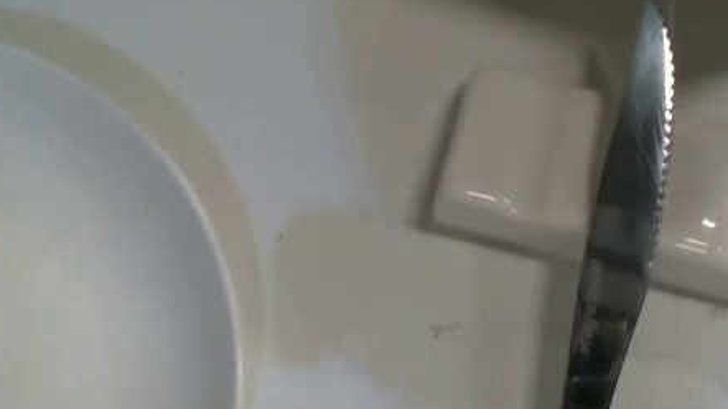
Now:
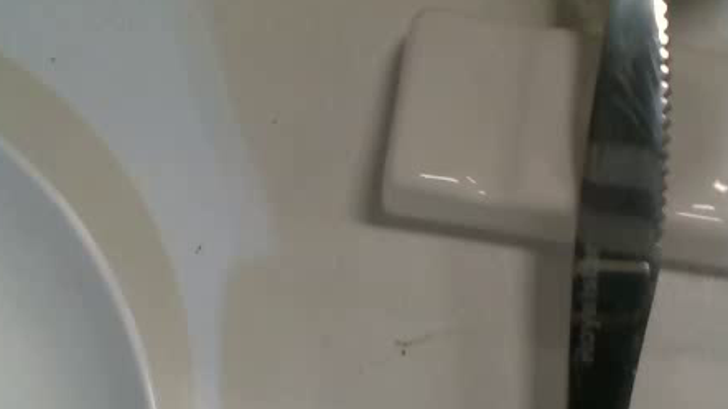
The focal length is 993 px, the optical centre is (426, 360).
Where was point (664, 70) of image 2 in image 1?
[667, 128]
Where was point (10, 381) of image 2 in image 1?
[121, 324]
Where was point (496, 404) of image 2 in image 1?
[507, 385]
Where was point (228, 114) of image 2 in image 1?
[315, 131]
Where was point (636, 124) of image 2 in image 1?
[642, 169]
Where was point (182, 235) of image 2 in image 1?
[268, 223]
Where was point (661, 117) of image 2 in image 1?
[661, 165]
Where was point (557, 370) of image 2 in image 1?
[560, 362]
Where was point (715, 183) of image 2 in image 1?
[703, 223]
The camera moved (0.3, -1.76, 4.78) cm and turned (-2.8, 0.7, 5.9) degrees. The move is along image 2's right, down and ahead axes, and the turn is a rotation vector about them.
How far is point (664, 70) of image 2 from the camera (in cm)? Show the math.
In image 1: (667, 128)
Lens distortion: small
Without the rotation = (667, 128) rotated by (2.8, -0.7, -5.9) degrees = (629, 54)
Disparity in x = 629 - 664 = -35 px
Pixels from centre = 629 - 426 = 203 px
Depth = (focal length * move right - pixels from centre * move ahead) / disparity = (993 * 0.3 - 203 * 4.78) / (-35) = (297.9 - 970.34) / (-35) = -672.44 / (-35) = 19.2 cm
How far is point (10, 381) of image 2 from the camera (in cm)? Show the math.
In image 1: (121, 324)
Lens distortion: small
Without the rotation = (121, 324) rotated by (2.8, -0.7, -5.9) degrees = (102, 308)
Disparity in x = 102 - 10 = 92 px
Pixels from centre = 102 - 426 = -324 px
Depth = (focal length * move right - pixels from centre * move ahead) / disparity = (993 * 0.3 - (-324) * 4.78) / 92 = (297.9 - (-1548.72)) / 92 = 1846.62 / 92 = 20.1 cm
